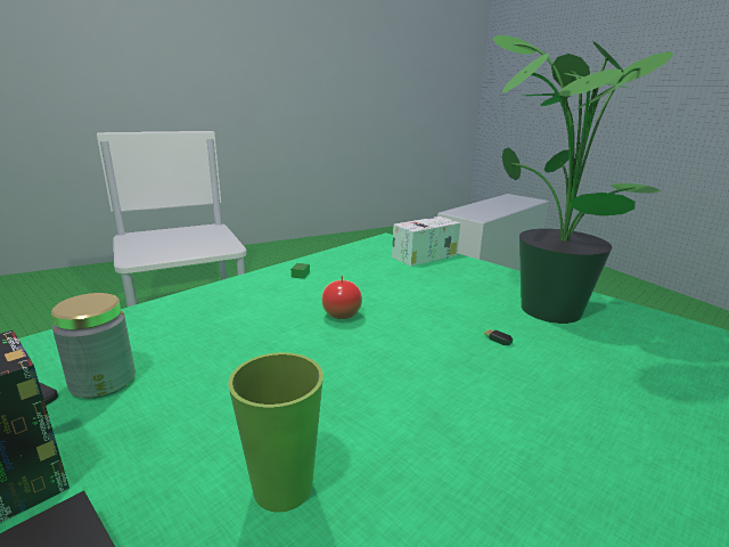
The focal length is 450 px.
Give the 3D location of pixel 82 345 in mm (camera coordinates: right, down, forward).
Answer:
(-287, 74, 462)

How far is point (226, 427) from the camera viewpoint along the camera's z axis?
0.453m

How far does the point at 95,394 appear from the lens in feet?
1.588

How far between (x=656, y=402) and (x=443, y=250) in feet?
1.609

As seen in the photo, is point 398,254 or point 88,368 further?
point 398,254

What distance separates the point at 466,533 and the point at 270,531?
0.150m

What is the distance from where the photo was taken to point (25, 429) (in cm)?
34.3

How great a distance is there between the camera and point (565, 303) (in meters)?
0.659

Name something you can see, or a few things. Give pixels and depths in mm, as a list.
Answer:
- box (425, 241): 888 mm
- cup (279, 426): 322 mm
- jar (93, 344): 466 mm

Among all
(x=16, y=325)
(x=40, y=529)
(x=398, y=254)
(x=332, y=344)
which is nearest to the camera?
(x=40, y=529)

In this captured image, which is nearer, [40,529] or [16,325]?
[40,529]

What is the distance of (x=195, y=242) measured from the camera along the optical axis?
174.6 cm

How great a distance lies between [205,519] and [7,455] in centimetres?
15.4

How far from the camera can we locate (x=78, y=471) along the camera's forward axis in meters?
0.398

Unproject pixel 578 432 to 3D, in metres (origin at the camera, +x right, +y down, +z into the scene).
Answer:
(0.215, 0.160, 0.458)

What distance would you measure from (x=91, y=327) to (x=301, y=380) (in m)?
0.244

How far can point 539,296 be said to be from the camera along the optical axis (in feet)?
2.205

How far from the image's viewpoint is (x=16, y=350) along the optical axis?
0.351 metres
